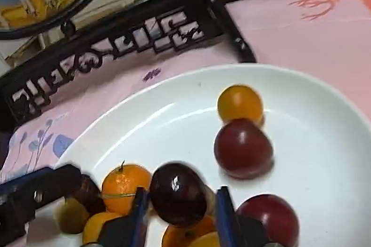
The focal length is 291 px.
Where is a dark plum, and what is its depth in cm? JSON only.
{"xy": [179, 194], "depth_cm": 12.4}
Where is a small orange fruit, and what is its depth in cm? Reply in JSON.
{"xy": [240, 104], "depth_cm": 21.4}
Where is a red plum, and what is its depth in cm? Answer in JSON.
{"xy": [243, 148], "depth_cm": 18.1}
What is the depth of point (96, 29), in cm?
33.8
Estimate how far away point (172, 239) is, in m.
0.153
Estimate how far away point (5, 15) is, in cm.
30.1
